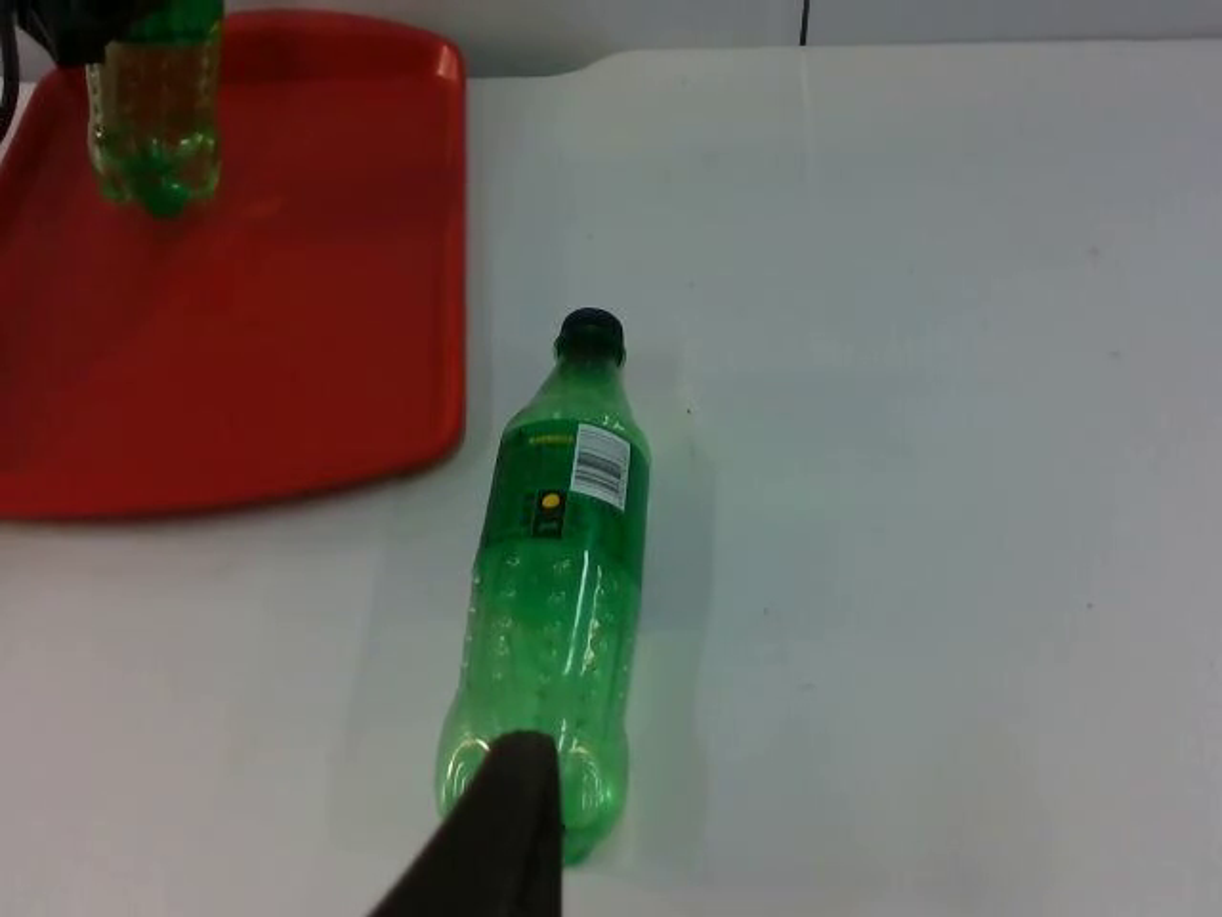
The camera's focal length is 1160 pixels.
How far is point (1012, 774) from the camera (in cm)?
41.4
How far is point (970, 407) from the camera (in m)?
0.525
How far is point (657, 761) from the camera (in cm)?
42.2
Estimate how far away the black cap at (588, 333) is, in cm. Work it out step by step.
Physical size ~ 2.8 cm
Edge pixels: (561, 330), (624, 338)
Size in pixels = sqrt((624 - 561)**2 + (338 - 330)**2) = 64 px
Depth = focal length * physical size / size in pixels = 1160 * 2.8 / 64 = 50.8 cm
